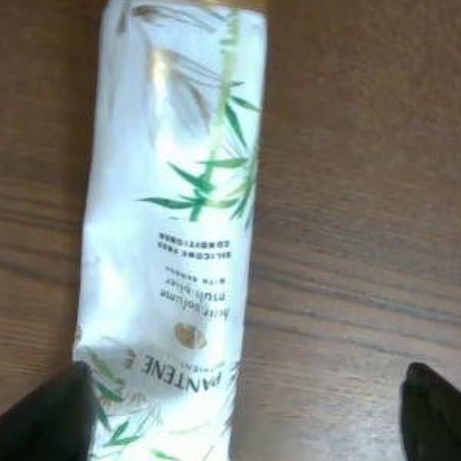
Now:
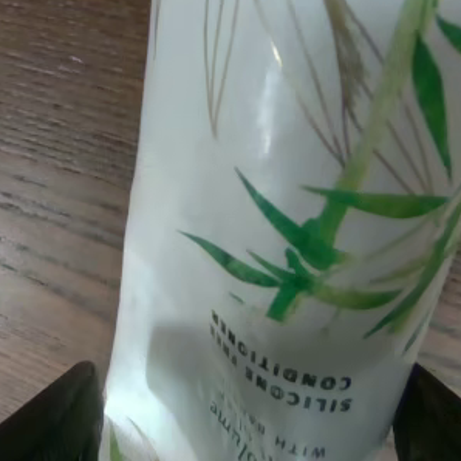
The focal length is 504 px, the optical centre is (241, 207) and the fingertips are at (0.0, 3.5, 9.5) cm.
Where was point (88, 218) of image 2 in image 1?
[23, 212]
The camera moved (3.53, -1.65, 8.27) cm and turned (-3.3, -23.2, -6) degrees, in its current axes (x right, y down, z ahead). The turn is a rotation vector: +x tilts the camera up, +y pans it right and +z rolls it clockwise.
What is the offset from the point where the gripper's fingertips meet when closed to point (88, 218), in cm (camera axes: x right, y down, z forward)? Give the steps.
In image 1: (23, 212)
Lens distortion: small
Corrected for the turn = (23, 212) rotated by (3.3, 23.2, 6) degrees = (241, 173)
Parallax in x = 241 - 88 = 153 px
Pixels from centre = 241 - 241 = 0 px
Depth = (focal length * move right - pixels from centre * move ahead) / parallax = (504 * 3.53 - 0 * 8.27) / 153 = (1779.12 - 0) / 153 = 1779.12 / 153 = 11.6 cm
Right of the camera = (x - centre x) * depth / focal length = (88 - 241) * 11.6 / 504 = -3.5 cm
Down from the camera = (y - centre y) * depth / focal length = (218 - 207) * 11.6 / 504 = 0.3 cm
From the fingertips = (right, down, depth) - fingertips = (-3.5, 0.3, 11.6) - (0.0, 3.5, 9.5) = (-3.5, -3.2, 2.1) cm
Between the fingers? no
